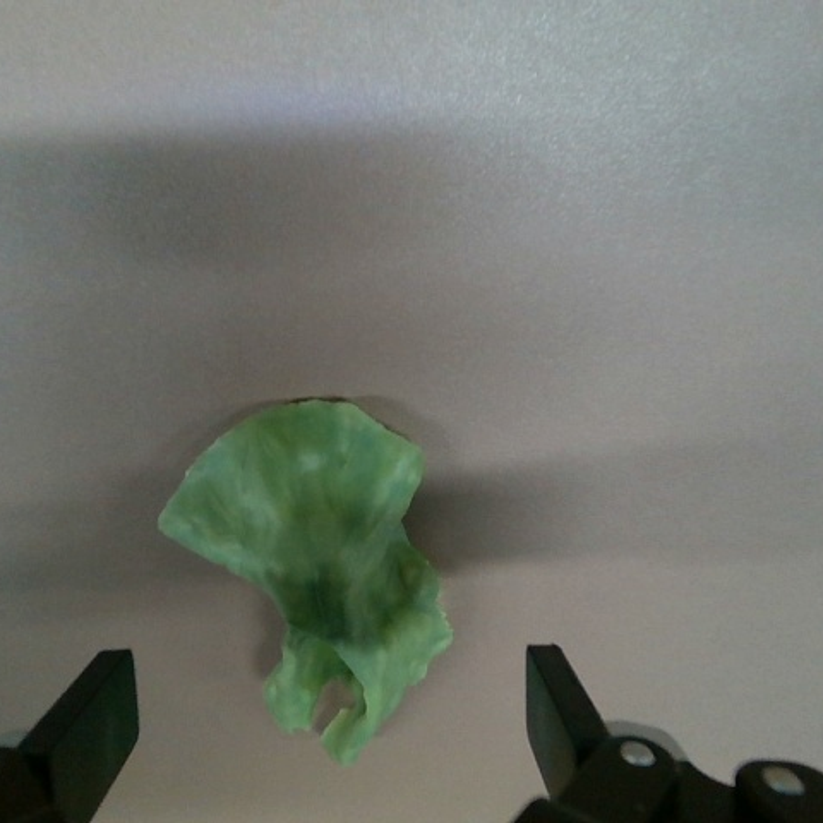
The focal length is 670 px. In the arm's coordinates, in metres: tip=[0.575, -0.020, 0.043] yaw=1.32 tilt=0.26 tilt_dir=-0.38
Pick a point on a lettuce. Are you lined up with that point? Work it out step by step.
Lettuce: at (321, 575)
Going straight down, the gripper lands at: (339, 593)
Error right in the image ≈ -0.004 m
Error up in the image ≈ 0.005 m
Image right, in the arm's axes = (cos(yaw), sin(yaw)) = (cos(1.32), sin(1.32)) = (0.248, 0.969)
Image up, in the arm's axes = (-sin(yaw), cos(yaw)) = (-0.969, 0.248)
Move = error right * image right + error up * image up = -0.004 * (0.248, 0.969) + 0.005 * (-0.969, 0.248) = (-0.006, -0.003) m
New position = tip + move = (0.575, -0.020) + (-0.006, -0.003) = (0.569, -0.023) m
Length of the move = sqrt((-0.006)^2 + (-0.003)^2) = 0.007 m
Lined up (within 0.02 m)? 0.007 < 0.02, so yes
